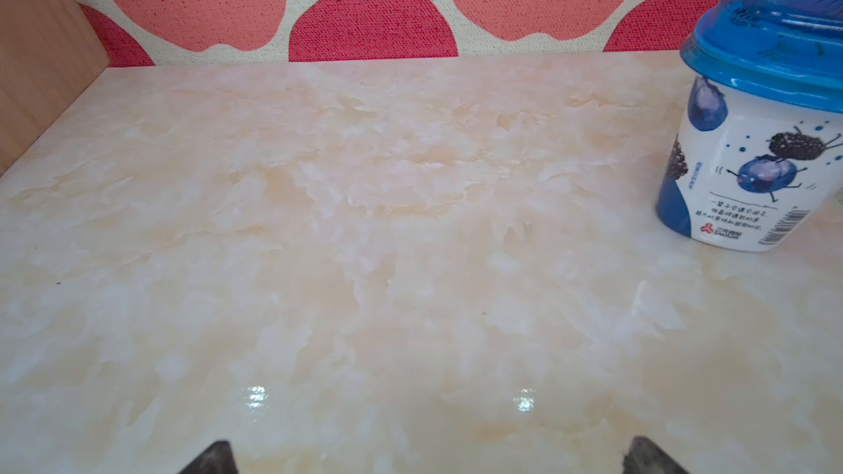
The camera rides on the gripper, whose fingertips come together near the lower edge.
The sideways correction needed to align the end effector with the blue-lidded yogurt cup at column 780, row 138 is 15.2 centimetres to the right.
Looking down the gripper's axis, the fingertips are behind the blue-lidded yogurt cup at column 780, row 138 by 11.1 centimetres.
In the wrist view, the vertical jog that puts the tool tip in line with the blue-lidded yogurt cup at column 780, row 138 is 4.5 centimetres up.
